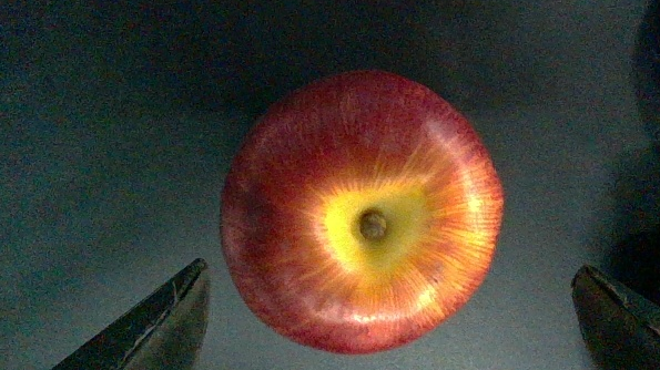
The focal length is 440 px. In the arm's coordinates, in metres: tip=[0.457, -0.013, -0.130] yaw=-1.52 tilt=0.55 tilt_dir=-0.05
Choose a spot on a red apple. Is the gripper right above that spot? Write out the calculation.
Red apple: at (363, 213)
Going straight down, the gripper lands at: (389, 278)
Gap right in the picture ≈ -0.006 m
Gap up in the picture ≈ 0.015 m
Picture right, in the arm's axes = (cos(yaw), sin(yaw)) = (cos(-1.52), sin(-1.52)) = (0.051, -0.999)
Picture up, in the arm's axes = (-sin(yaw), cos(yaw)) = (0.999, 0.051)
Move = gap right × picture right + gap up × picture up = -0.006 × (0.051, -0.999) + 0.015 × (0.999, 0.051) = (0.015, 0.007) m
New position = tip + move = (0.457, -0.013) + (0.015, 0.007) = (0.472, -0.006) m
Distance to move = √(0.015² + 0.007²) = 0.017 m
Lined up (within 0.02 m)? 0.017 < 0.02, so yes
